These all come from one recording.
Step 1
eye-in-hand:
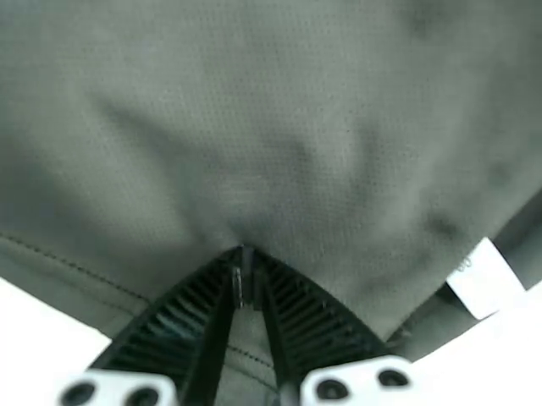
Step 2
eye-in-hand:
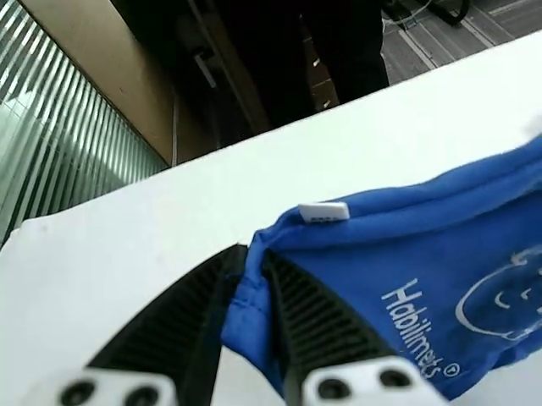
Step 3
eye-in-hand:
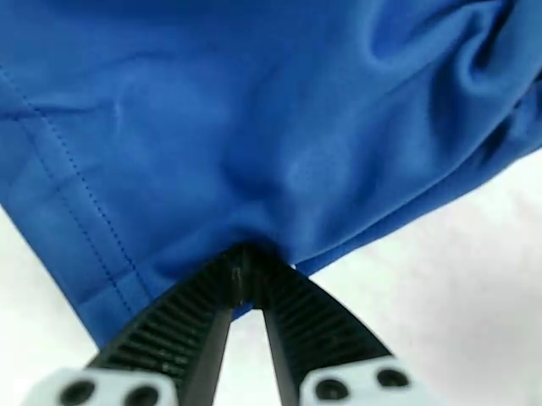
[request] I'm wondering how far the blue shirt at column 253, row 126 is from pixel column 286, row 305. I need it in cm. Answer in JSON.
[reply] {"answer_cm": 5.8}
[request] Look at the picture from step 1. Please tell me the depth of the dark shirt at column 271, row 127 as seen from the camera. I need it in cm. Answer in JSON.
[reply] {"answer_cm": 10.9}
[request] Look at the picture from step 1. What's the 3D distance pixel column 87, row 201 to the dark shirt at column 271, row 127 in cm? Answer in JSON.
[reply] {"answer_cm": 6.4}
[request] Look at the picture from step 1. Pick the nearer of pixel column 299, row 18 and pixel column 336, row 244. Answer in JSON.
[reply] {"answer": "pixel column 299, row 18"}
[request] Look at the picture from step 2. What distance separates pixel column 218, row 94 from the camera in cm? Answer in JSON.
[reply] {"answer_cm": 227.2}
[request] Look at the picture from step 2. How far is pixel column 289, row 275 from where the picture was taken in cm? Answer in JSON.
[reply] {"answer_cm": 11.3}
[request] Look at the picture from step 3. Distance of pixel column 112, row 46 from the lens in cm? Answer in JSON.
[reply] {"answer_cm": 12.0}
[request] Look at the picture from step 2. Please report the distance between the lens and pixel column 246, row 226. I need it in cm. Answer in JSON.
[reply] {"answer_cm": 50.0}
